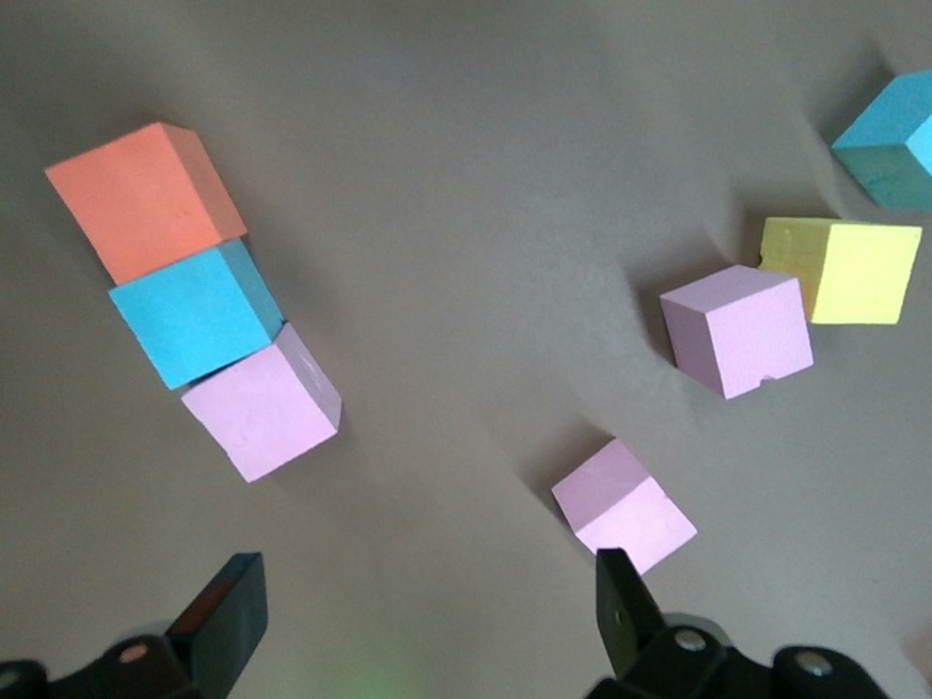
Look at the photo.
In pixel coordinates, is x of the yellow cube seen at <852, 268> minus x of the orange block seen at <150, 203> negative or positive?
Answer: positive
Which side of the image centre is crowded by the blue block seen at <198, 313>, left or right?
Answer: left
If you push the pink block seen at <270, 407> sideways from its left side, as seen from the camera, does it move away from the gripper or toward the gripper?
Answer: toward the gripper
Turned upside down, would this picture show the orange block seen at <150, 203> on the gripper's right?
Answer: yes
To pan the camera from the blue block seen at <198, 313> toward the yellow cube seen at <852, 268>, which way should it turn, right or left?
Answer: right
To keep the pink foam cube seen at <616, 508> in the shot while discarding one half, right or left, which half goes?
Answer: left
